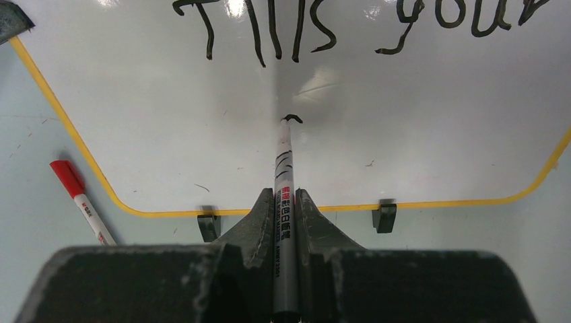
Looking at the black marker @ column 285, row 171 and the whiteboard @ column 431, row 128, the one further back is the whiteboard.
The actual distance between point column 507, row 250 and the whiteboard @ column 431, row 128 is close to 6 inches.
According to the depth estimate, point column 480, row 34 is 6 inches from the camera.
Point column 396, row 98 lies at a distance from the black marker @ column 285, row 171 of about 4 inches.
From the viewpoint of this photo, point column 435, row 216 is 10 inches away.
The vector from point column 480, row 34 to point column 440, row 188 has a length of 5 inches.
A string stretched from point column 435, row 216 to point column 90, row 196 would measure 13 inches.
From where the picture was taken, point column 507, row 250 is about 10 inches away.
